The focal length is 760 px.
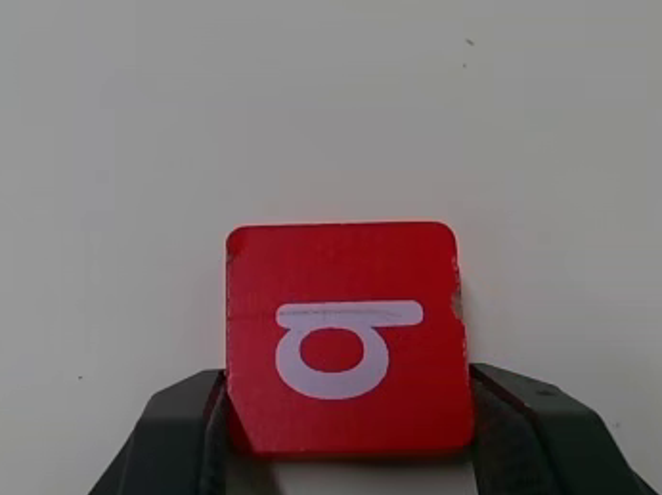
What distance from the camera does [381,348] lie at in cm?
9.7

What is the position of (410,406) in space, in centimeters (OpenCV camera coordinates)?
(1.0, 2.0, 9.5)

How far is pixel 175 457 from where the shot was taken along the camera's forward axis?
71 millimetres

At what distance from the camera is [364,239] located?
0.340ft

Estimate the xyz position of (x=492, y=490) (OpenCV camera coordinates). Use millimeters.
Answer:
(19, 29, 88)

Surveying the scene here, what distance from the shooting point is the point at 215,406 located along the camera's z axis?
0.088m

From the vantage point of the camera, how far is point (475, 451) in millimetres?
99

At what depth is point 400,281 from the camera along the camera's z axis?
0.101 m

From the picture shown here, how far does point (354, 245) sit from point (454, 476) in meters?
0.036

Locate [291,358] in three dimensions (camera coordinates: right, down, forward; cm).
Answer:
(-0.5, 1.4, 9.6)

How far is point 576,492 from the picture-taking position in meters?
0.067

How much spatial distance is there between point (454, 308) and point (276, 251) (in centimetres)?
2.5

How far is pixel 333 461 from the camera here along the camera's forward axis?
0.106 m

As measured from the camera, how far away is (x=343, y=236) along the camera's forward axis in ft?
0.340
